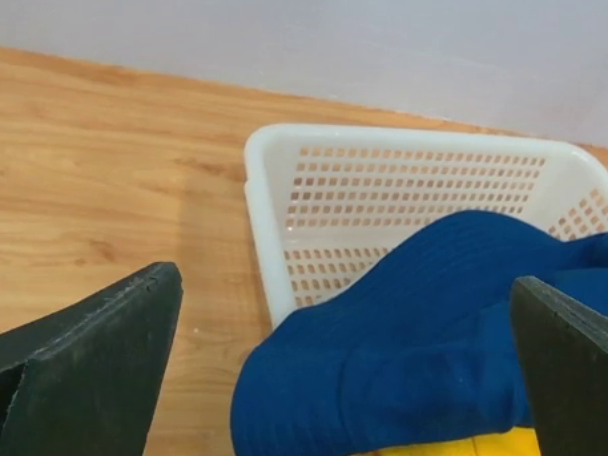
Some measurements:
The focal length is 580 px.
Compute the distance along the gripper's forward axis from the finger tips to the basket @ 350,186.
25.2cm
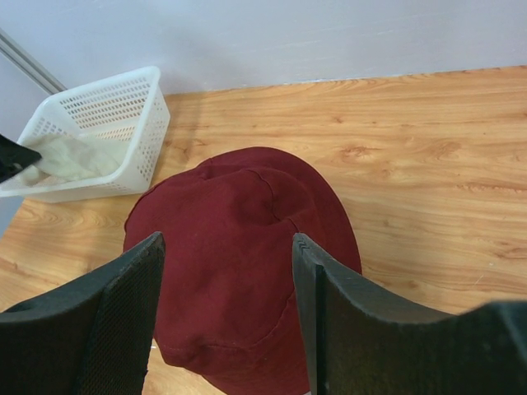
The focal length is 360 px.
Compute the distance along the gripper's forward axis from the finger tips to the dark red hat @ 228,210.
6.3cm
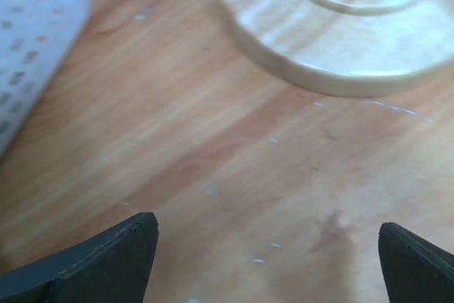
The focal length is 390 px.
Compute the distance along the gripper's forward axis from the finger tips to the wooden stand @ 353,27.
8.7cm
